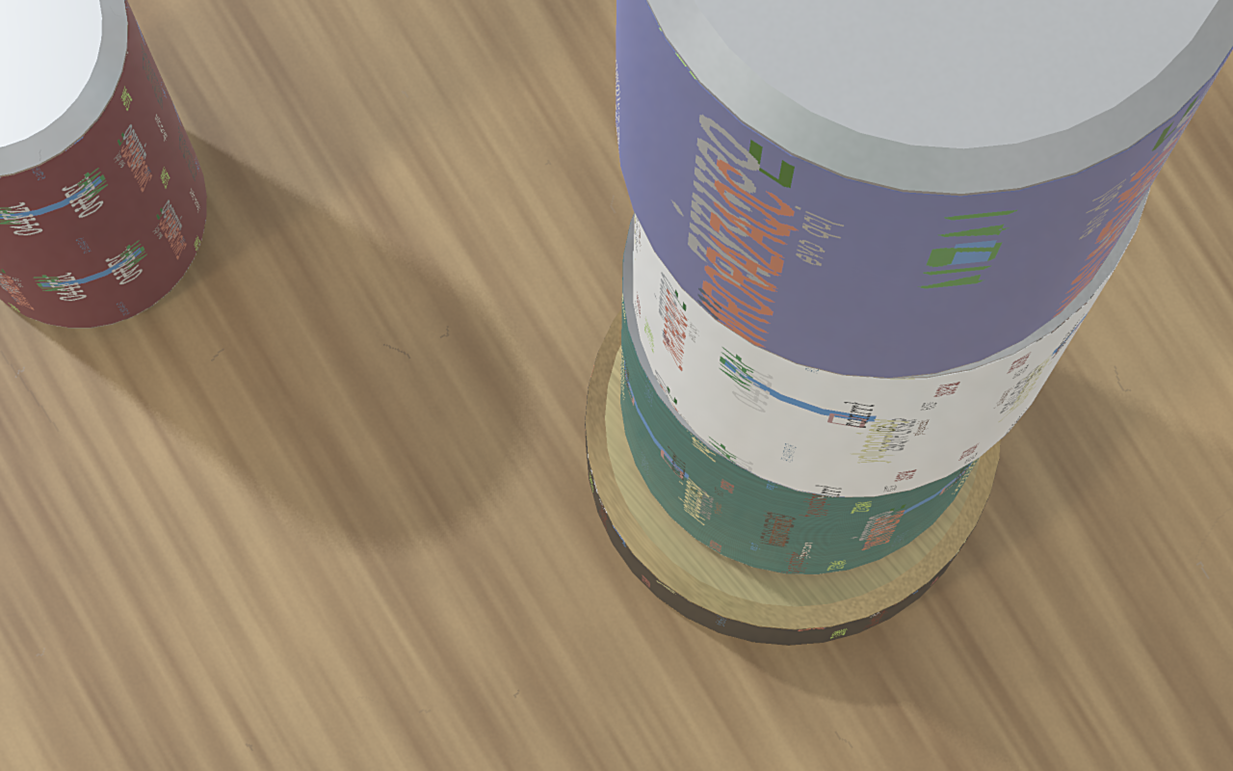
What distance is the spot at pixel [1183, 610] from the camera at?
29.0 in

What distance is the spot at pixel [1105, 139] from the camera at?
15.0 in

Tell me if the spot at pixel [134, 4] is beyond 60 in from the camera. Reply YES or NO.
NO

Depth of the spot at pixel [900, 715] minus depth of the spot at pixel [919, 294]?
11.9 in

